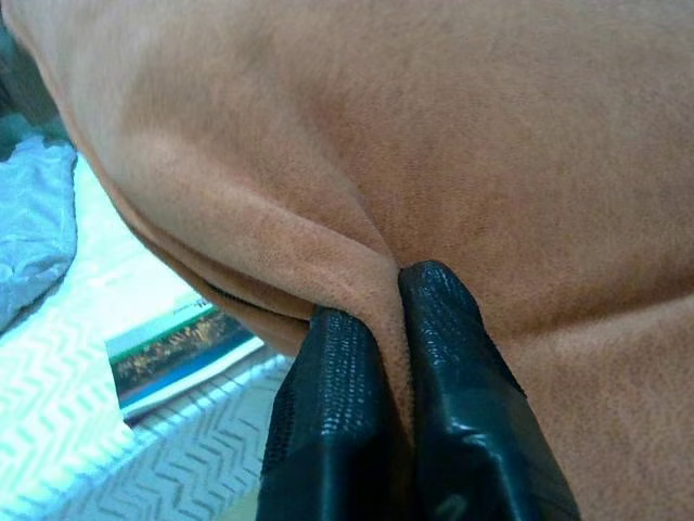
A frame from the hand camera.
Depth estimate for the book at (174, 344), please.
About 534 mm from the camera.
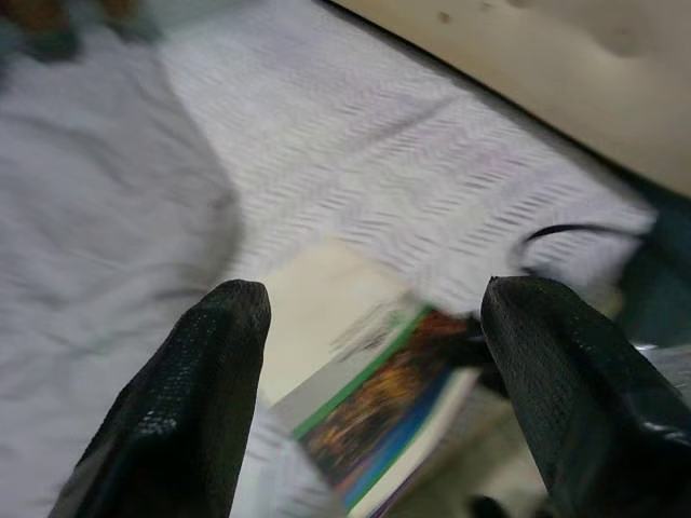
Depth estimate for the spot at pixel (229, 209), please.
About 599 mm from the camera.
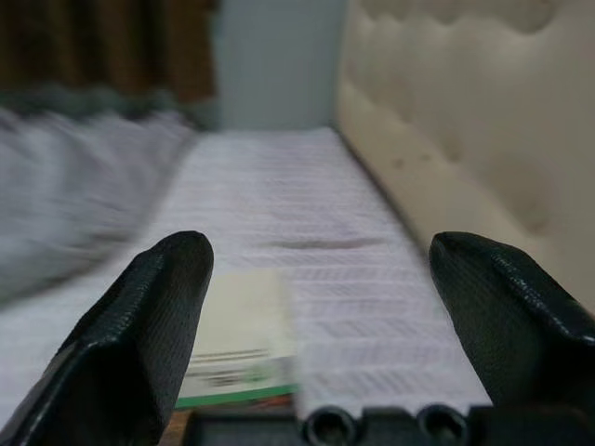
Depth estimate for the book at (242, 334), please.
About 418 mm from the camera.
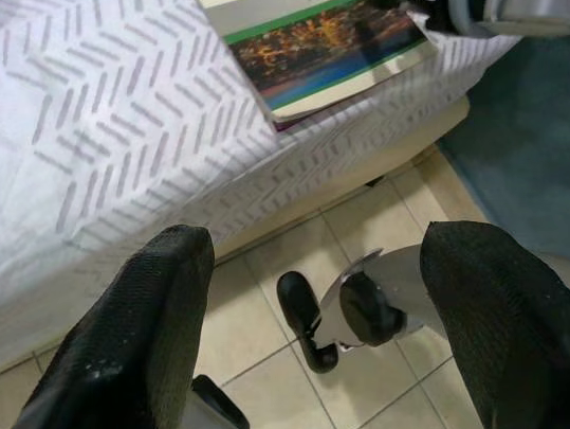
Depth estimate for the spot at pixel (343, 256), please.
About 846 mm from the camera.
